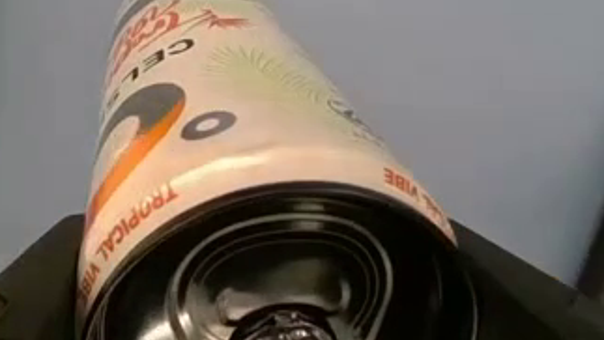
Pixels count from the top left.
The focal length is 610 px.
### Quick one: depth of point (154,36)?
1) 11.6 inches
2) 5.3 inches
3) 25.5 inches
2

### Camera-to-point (171,111) range?
1) 2.0 inches
2) 6.8 inches
3) 12.6 inches
4) 3.7 inches
4

### I'm wondering how far point (171,111) is from point (165,176). Use inches.
0.7 inches

### If I drew a straight line from point (40,271) to point (212,228), how long would it be?
1) 1.0 inches
2) 0.5 inches
1

### Estimate how far from the lens point (212,228) is.
1) 7.5 inches
2) 4.7 inches
3) 1.8 inches
4) 2.9 inches
4

### From this vantage point, how far off is point (40,271)?
1) 3.0 inches
2) 8.3 inches
3) 5.0 inches
1

### What is the distance between the camera and point (165,176)?
1) 5.3 inches
2) 3.0 inches
2

